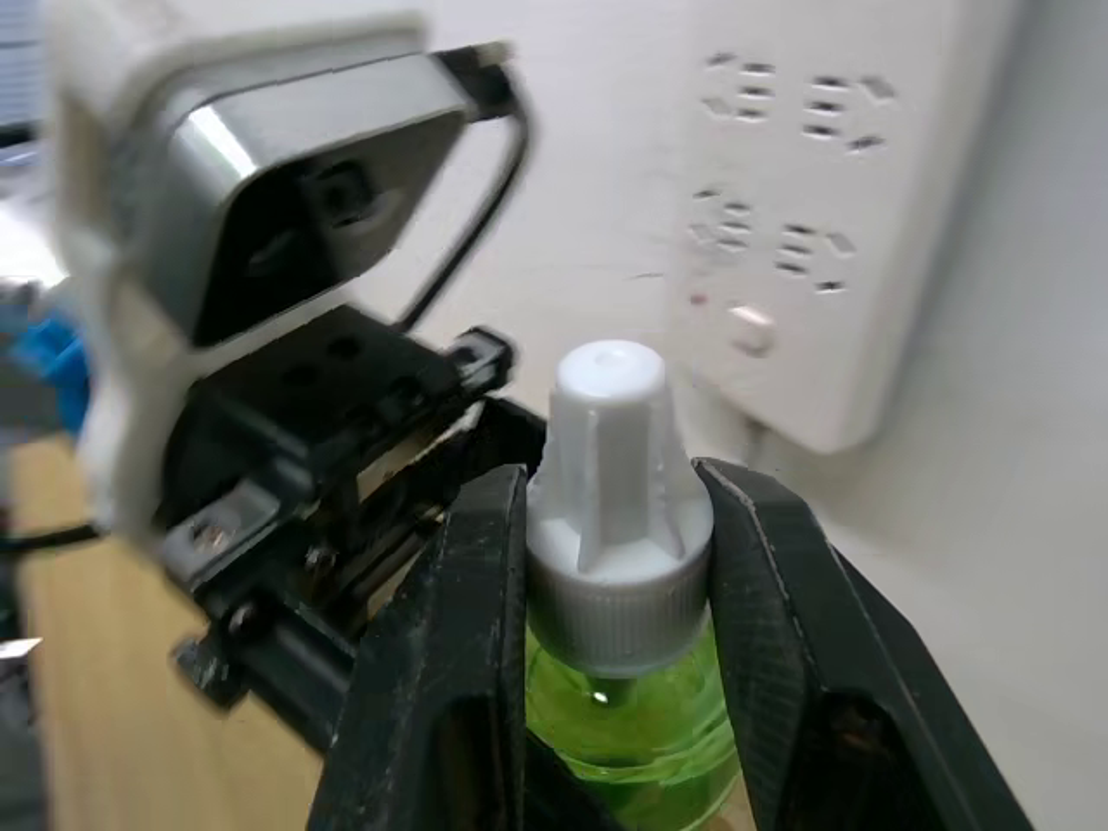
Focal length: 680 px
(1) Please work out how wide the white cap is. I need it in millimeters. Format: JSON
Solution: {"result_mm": 23}
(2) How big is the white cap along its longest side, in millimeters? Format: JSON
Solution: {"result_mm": 43}
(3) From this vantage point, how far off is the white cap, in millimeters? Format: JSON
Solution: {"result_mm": 81}
